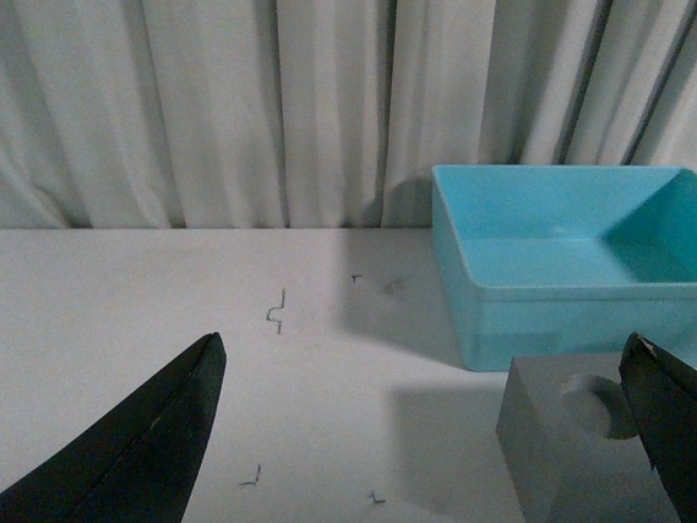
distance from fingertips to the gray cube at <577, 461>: 22 centimetres
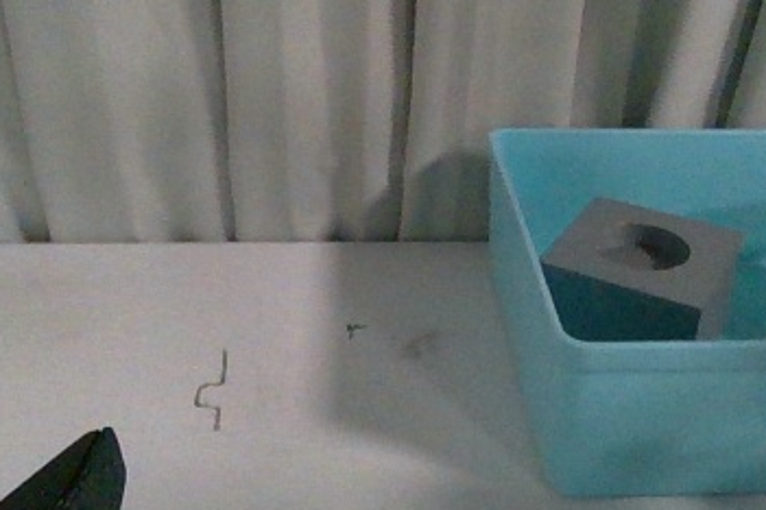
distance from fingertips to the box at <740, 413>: 34 centimetres
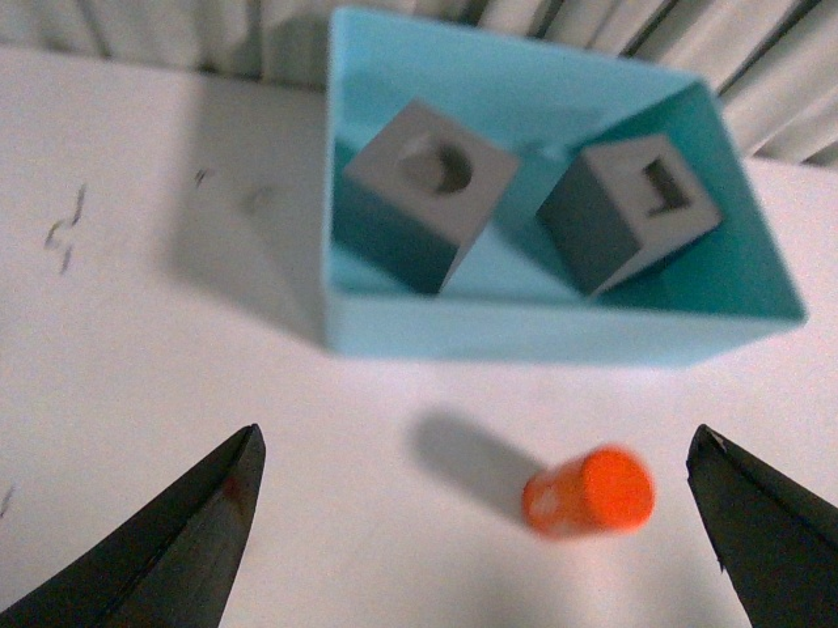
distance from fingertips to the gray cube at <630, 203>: 33 centimetres
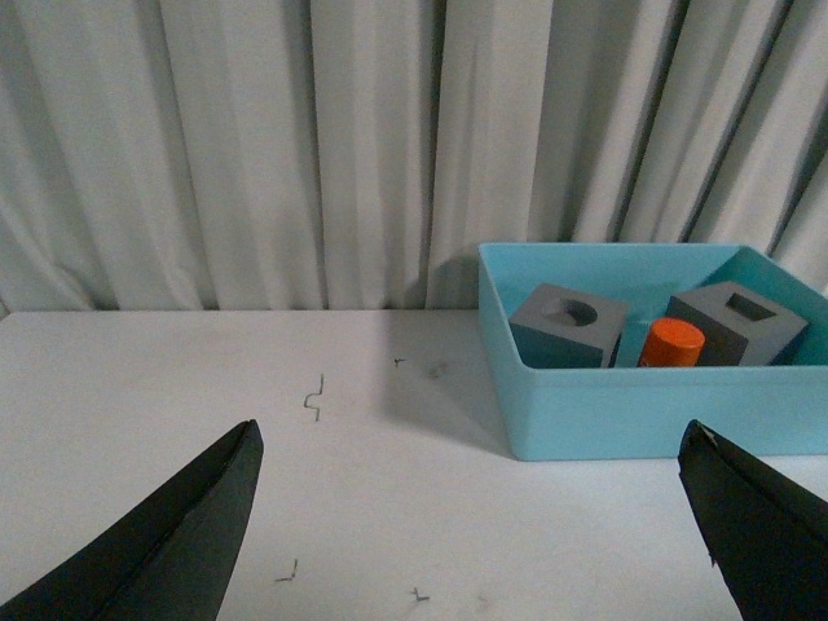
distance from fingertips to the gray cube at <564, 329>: 38 centimetres
